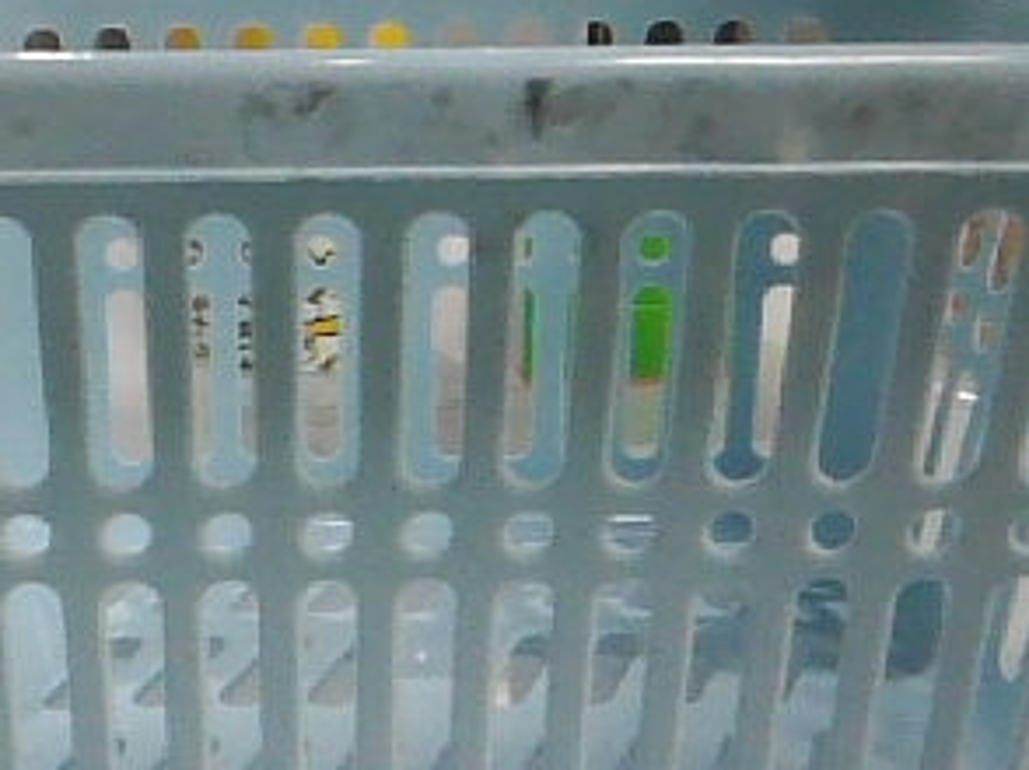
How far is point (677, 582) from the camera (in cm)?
32.8
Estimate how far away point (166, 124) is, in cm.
27.0
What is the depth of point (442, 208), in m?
0.295
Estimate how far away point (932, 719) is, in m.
0.347
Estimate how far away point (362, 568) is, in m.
0.329
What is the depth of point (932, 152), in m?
0.273
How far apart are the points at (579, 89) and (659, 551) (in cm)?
9.7
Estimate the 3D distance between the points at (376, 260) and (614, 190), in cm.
4.2
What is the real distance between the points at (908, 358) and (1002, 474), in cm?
3.2
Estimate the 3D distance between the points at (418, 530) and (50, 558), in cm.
7.0
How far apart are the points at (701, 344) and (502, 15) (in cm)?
19.8
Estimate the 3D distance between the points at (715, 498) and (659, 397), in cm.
2.4
